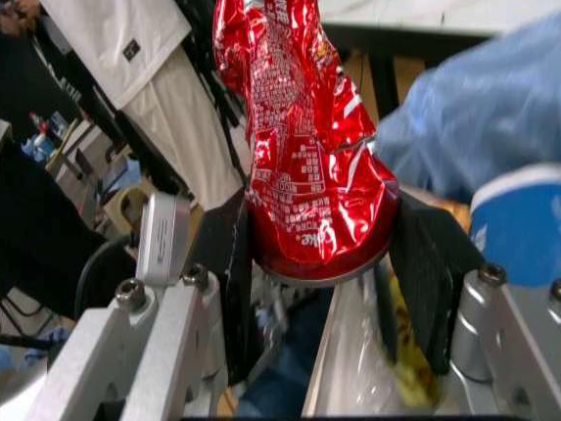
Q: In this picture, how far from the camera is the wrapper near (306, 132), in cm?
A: Somewhere near 11.9 centimetres.
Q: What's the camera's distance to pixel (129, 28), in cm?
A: Approximately 90.3 centimetres.
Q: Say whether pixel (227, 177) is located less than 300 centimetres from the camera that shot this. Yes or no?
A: Yes
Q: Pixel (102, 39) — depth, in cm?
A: I'd estimate 89.8 centimetres.
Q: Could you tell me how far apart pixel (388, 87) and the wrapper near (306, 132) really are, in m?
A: Around 0.544 metres.
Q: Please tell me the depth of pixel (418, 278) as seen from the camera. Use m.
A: Its depth is about 0.109 metres.
